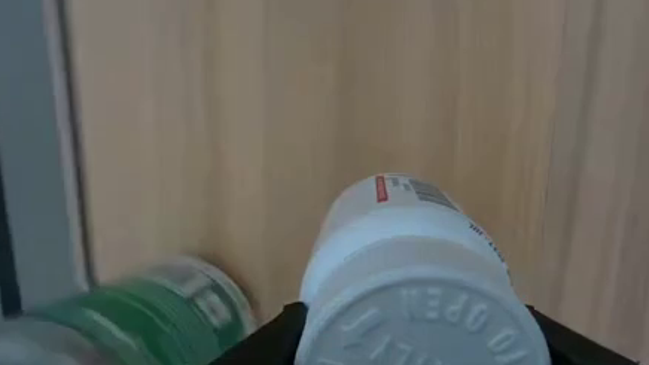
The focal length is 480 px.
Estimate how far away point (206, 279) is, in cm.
18.9
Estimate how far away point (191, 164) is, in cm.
20.3
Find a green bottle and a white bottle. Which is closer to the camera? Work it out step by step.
Green bottle: at (146, 327), depth ≈ 14.8 cm
White bottle: at (416, 347), depth ≈ 8.0 cm
Compare the depths: 8.0 < 14.8
Answer: white bottle
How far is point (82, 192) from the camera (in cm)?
22.1
